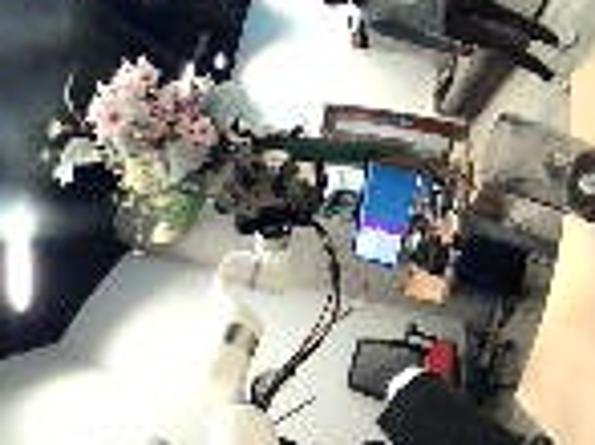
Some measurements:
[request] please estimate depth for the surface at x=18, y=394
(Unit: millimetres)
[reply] 1285 mm
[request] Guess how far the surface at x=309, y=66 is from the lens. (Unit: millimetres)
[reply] 4239 mm
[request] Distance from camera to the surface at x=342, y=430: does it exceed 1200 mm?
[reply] yes
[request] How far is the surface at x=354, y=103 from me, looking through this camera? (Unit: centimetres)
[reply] 405.6 cm
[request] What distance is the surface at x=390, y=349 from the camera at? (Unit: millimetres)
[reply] 2045 mm
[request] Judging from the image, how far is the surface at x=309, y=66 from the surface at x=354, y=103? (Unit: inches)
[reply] 33.9 in
